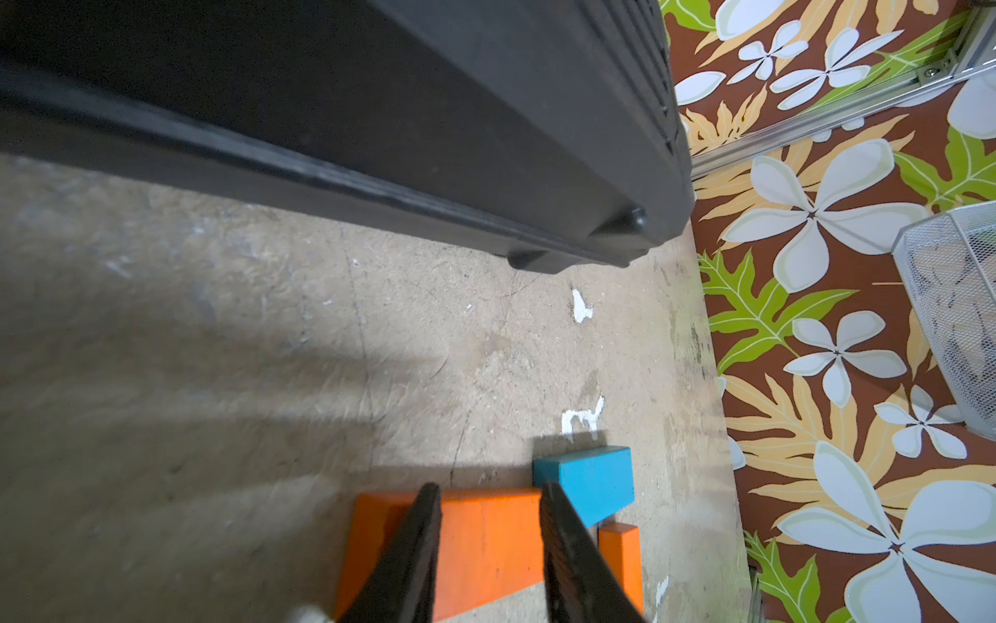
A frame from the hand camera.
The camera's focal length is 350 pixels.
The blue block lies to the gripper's right.
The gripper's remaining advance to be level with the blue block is 5.9 centimetres.
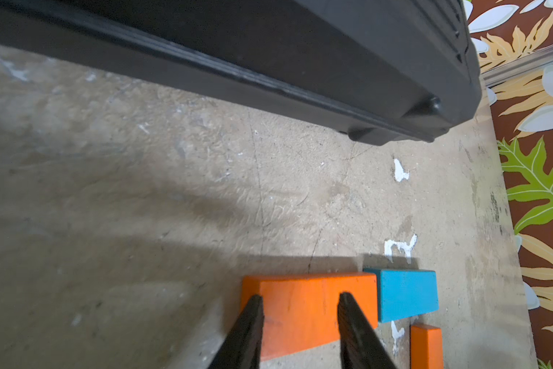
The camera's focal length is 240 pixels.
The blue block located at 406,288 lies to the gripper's right.
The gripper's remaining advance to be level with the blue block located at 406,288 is 6.1 centimetres.
